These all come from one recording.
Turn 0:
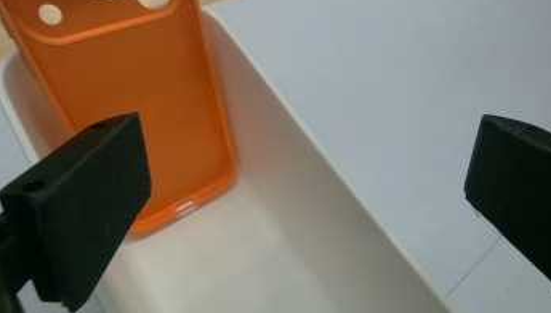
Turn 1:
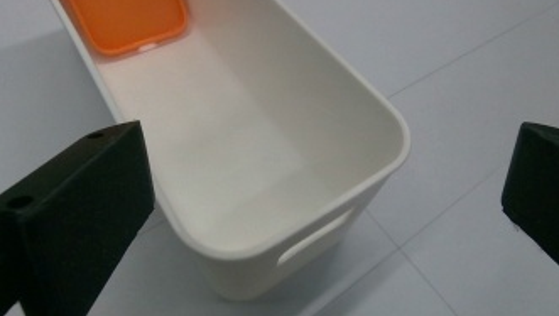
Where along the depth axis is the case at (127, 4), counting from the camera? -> 27.8 cm
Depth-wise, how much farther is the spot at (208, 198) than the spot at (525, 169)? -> 14.6 cm
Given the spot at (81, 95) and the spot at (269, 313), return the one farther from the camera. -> The spot at (81, 95)
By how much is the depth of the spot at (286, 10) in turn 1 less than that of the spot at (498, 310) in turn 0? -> 3.5 cm
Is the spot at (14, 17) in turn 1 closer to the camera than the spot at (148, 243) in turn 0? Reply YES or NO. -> NO
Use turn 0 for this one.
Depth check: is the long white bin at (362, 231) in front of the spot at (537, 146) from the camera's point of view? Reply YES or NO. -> NO
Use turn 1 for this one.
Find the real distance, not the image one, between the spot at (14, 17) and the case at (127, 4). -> 10.0 cm
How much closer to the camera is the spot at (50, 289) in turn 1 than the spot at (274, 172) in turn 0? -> 12.5 cm
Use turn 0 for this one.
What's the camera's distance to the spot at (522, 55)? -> 35.6 cm
